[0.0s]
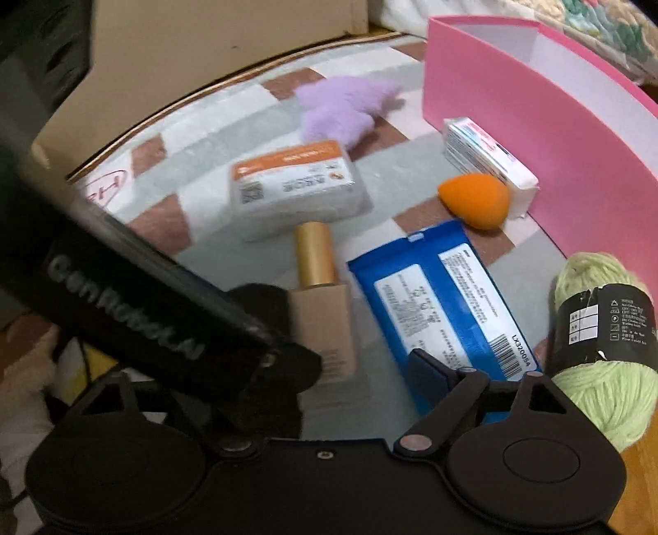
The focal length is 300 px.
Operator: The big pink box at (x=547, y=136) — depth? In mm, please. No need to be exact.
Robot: Roughly 142 millimeters.
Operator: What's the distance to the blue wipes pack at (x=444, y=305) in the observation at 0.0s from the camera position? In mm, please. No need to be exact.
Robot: Roughly 167 millimeters.
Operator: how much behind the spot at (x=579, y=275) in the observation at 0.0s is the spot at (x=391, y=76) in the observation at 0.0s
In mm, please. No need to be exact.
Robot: Roughly 165 millimeters.
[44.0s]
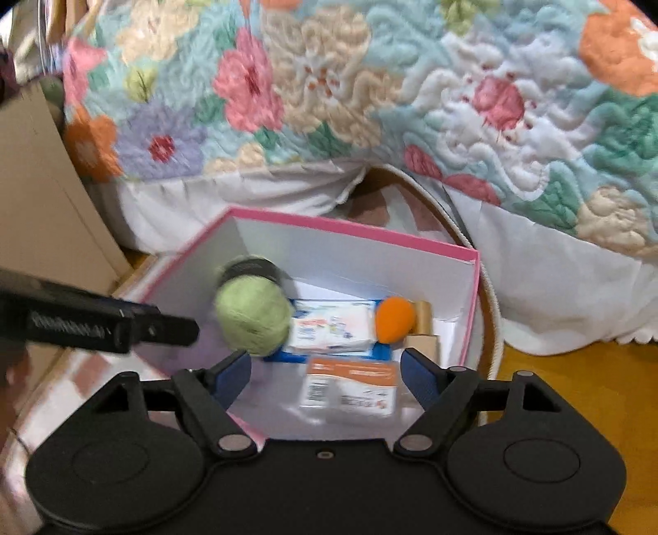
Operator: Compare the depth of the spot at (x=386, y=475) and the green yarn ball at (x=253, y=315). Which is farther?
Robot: The green yarn ball at (x=253, y=315).
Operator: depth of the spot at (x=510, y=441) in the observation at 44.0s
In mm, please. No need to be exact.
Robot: Roughly 51 millimeters.
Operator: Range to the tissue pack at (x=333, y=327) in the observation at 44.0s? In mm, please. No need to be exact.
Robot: Roughly 293 millimeters.
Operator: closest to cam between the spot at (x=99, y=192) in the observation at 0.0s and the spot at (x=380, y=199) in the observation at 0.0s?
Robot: The spot at (x=380, y=199) in the observation at 0.0s.
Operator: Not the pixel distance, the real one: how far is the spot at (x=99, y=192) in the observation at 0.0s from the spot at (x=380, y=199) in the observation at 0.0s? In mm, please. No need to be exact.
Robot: Roughly 321 millimeters.
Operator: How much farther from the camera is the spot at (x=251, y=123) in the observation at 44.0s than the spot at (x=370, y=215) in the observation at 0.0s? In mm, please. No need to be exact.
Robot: 150 millimeters.
